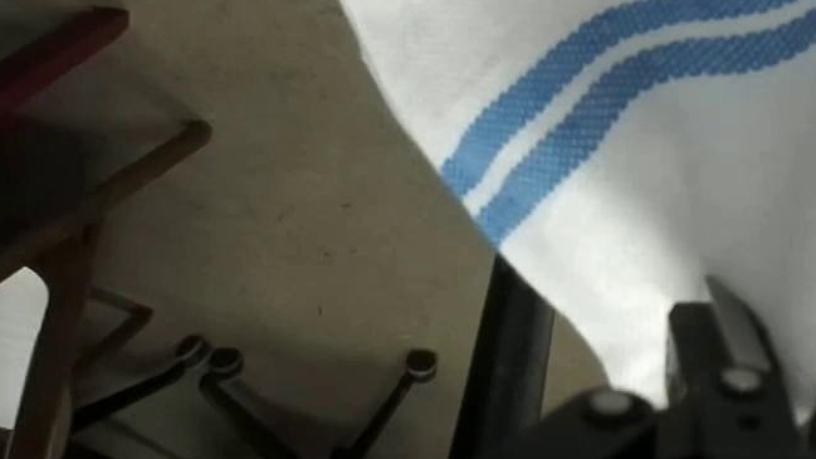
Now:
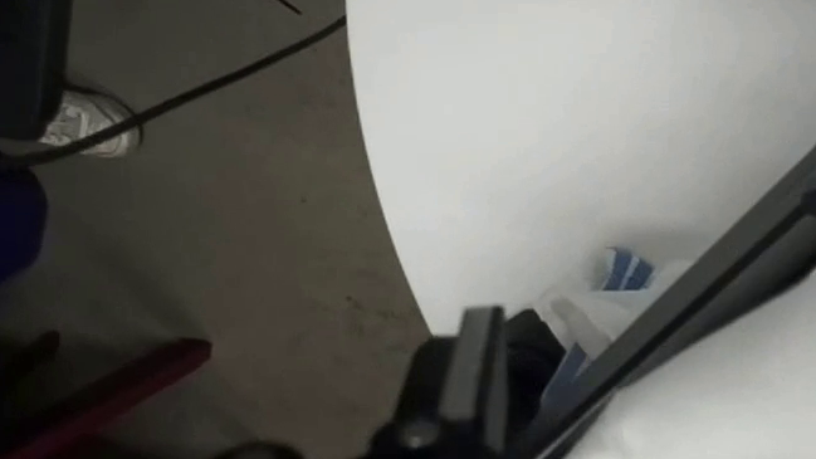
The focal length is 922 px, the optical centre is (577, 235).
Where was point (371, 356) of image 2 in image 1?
[303, 21]
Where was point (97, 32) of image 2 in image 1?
out of view
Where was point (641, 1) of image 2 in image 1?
out of view
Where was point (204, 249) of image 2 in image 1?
out of view
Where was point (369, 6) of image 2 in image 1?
out of view
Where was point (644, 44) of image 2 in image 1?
out of view
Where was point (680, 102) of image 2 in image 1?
out of view
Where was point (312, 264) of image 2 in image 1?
out of view
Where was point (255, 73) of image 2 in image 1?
out of view
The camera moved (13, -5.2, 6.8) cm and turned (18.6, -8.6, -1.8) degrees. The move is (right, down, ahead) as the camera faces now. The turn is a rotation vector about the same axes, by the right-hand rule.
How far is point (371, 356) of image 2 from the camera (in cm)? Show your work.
In image 1: (303, 21)
Lens distortion: small
With the camera's turn undone = (303, 21) rotated by (-18.6, 8.6, 1.8) degrees = (455, 321)
Parallax in x = 455 - 371 = 84 px
Pixels from centre = 455 - 577 = -122 px
Depth = (focal length · move right - pixels from centre · move ahead) / parallax = (922 · 13 - (-122) · 6.8) / 84 = (11986 - (-829.6)) / 84 = 12815.6 / 84 = 152.6 cm
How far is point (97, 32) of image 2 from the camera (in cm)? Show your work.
In image 1: out of view, so can't triangulate
Depth ≈ 137.9 cm
